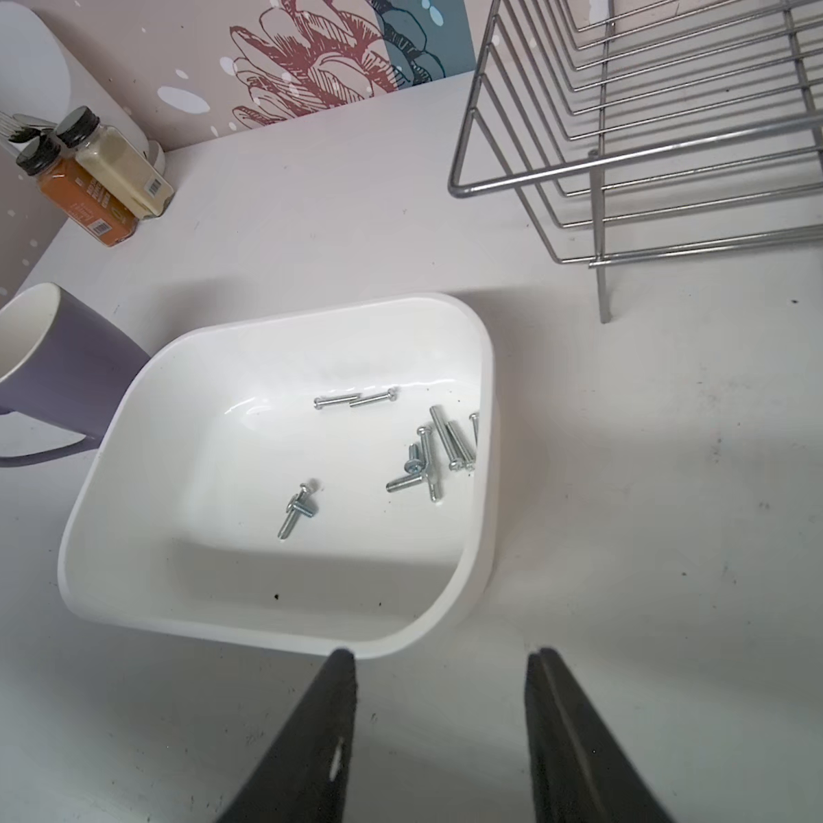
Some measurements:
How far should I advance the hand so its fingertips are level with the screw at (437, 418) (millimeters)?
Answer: 183 millimetres.
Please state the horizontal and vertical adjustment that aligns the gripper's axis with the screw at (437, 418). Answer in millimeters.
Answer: Left 1 millimetre and down 42 millimetres.
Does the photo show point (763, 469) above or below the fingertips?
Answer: In the photo, point (763, 469) is above the fingertips.
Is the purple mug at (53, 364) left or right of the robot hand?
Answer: Left.
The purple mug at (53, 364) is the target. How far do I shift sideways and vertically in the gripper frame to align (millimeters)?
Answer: Left 248 millimetres and down 21 millimetres.
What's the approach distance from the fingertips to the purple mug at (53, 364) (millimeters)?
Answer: 211 millimetres.
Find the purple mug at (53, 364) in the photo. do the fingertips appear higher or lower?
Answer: In the photo, the fingertips appear lower than the purple mug at (53, 364).
